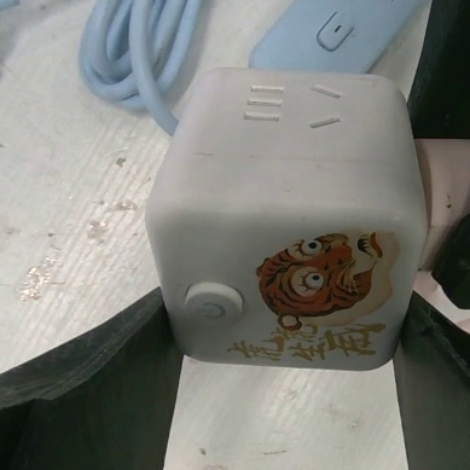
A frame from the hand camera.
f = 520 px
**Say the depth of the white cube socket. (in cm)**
10.1

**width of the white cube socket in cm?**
5.5

